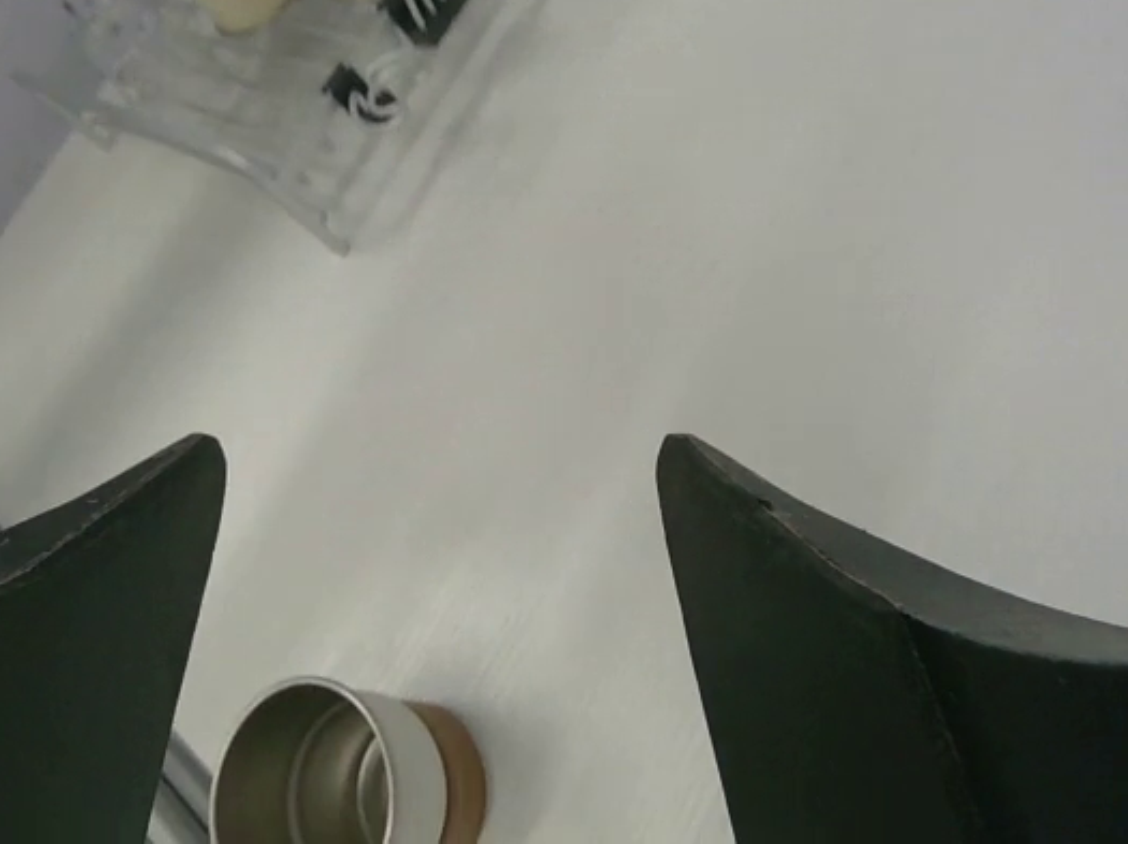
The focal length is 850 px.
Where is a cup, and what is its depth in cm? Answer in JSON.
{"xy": [327, 763], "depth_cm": 33.6}
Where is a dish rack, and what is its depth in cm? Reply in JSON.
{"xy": [366, 97], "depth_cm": 44.7}
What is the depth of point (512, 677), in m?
0.348
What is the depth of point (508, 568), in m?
0.369
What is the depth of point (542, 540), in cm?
36.6
